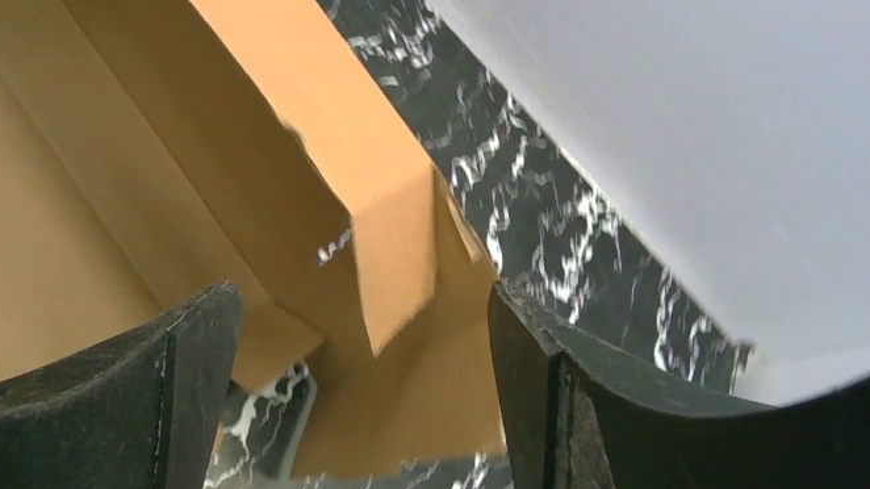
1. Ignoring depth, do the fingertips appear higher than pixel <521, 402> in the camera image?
Yes
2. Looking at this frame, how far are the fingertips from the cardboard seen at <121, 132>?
About 0.281 m
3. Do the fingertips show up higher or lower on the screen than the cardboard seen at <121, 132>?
Lower
